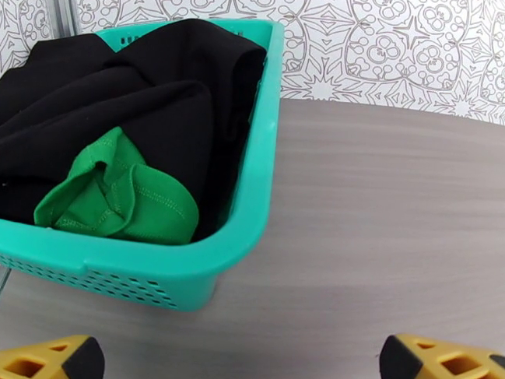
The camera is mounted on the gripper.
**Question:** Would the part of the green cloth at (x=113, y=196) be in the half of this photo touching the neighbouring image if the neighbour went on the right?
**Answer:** no

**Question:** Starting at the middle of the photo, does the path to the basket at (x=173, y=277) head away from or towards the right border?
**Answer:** away from

